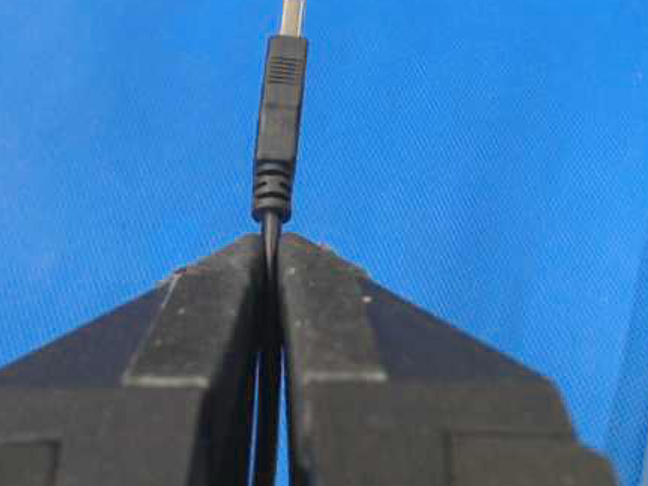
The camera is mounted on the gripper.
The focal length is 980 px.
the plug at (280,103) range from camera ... 162 millimetres
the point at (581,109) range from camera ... 283 millimetres
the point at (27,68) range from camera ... 267 millimetres
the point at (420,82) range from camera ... 281 millimetres
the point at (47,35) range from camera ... 273 millimetres
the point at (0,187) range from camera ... 251 millimetres
